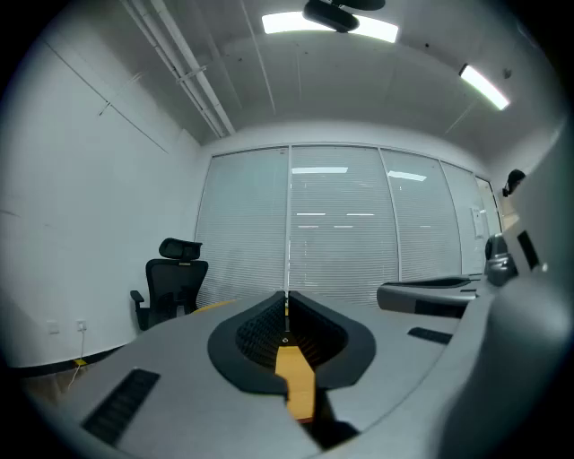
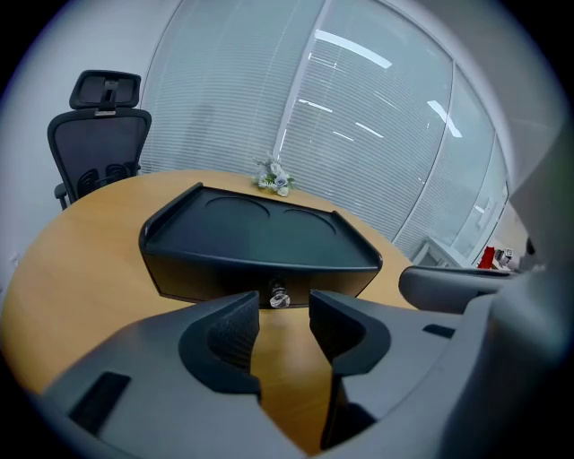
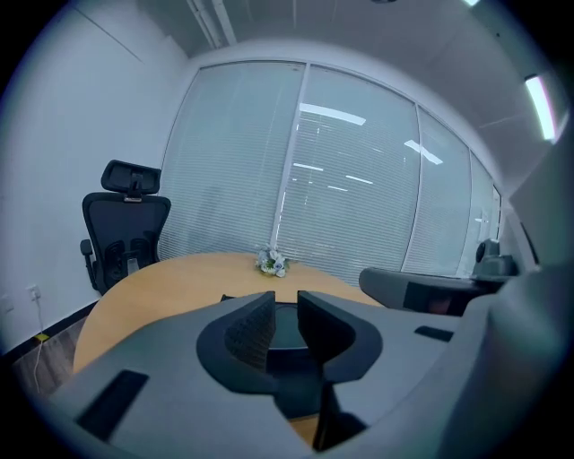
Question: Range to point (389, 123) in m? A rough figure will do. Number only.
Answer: 0.72

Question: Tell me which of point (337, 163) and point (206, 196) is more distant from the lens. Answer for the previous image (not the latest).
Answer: point (337, 163)

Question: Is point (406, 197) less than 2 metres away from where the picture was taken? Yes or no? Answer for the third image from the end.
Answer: Yes.

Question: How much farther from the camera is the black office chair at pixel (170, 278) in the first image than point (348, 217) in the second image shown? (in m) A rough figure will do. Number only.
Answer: 0.25

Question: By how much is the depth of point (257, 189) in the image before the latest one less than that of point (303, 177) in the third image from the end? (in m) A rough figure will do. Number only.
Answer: 0.83

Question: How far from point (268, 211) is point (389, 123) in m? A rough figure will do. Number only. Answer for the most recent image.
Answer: 1.13

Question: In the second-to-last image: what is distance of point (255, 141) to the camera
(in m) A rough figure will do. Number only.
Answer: 0.62

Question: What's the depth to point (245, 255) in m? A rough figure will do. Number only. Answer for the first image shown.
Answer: 1.20

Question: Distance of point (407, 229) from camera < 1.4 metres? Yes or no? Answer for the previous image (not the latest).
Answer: Yes.

